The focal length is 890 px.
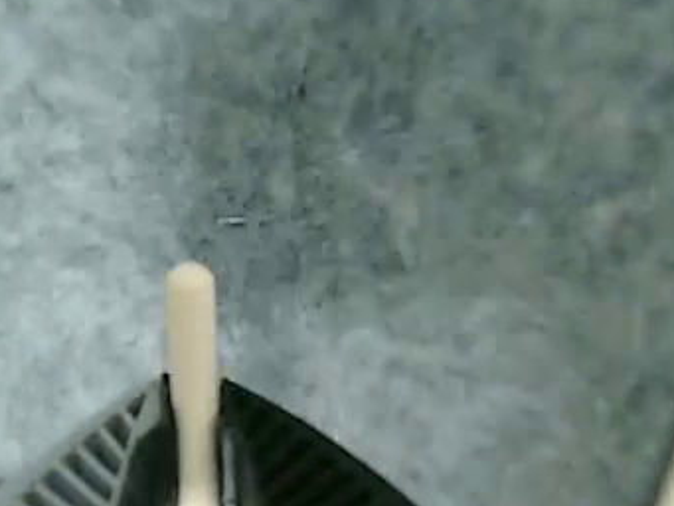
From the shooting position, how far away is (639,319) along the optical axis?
0.461ft

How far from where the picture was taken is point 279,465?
4.27 inches

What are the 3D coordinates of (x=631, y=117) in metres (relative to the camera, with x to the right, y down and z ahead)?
(0.041, -0.019, 0.131)

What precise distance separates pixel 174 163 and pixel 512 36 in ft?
0.163

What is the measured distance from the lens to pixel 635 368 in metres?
0.143

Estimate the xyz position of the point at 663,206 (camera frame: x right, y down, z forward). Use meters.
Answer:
(0.047, -0.007, 0.135)

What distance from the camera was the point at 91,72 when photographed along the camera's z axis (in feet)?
0.401

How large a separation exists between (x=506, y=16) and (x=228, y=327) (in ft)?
0.193

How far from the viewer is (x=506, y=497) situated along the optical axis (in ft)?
0.486

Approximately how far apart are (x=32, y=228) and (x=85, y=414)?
0.101ft

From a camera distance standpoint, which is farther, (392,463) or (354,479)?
(392,463)

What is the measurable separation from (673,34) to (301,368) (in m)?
0.070

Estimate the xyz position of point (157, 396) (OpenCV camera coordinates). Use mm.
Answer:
(-24, 19, 119)

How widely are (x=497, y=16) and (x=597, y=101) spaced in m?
0.019

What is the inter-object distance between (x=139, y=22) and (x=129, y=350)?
48 mm

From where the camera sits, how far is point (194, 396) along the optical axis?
0.399ft

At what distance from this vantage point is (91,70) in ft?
0.401

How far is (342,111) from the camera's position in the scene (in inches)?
5.00

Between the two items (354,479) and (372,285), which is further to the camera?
(372,285)

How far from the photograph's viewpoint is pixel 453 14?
125 millimetres
